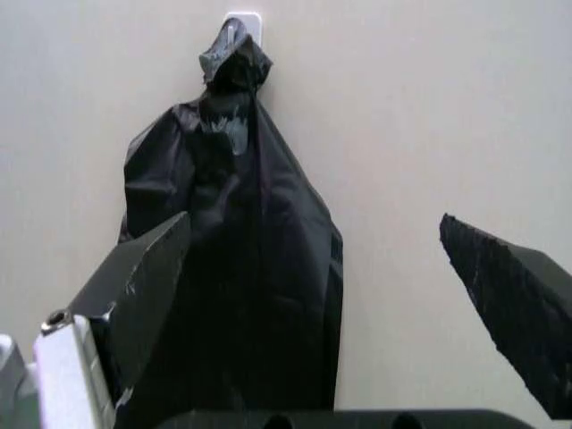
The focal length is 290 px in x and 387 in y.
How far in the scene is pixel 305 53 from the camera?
352 mm

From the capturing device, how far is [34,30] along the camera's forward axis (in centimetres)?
42.6

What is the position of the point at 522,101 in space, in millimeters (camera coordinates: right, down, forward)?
(259, -93, 308)

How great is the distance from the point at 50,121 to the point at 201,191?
0.901 ft

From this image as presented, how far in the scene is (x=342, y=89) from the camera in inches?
13.62

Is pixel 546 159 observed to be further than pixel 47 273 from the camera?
No

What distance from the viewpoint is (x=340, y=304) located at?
334 mm

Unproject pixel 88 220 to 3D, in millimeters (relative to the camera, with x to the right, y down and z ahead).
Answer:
(-288, 4, 425)

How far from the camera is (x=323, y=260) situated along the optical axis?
307 millimetres

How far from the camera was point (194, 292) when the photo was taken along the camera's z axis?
359 mm

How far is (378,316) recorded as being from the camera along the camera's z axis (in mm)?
351

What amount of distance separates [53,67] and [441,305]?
23.05 inches

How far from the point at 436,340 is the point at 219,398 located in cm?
26.8

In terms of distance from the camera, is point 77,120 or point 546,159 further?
point 77,120

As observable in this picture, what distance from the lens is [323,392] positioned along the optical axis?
31.6 centimetres

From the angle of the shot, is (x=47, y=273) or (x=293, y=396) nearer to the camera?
(x=293, y=396)

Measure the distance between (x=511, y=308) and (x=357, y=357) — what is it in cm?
29.8

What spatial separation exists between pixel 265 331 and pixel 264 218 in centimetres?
9.6

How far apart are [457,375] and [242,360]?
253 mm

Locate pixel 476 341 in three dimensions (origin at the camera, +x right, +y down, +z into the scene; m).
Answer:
(0.224, 0.108, 0.330)

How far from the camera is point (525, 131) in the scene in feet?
1.01
